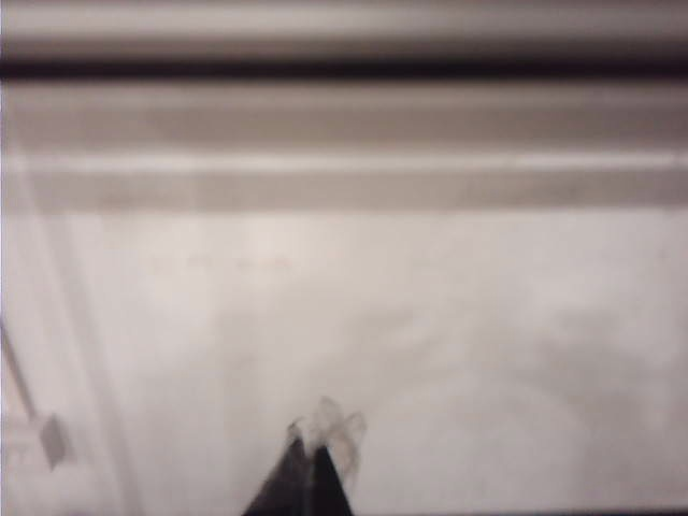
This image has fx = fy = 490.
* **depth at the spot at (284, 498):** 0.080 m
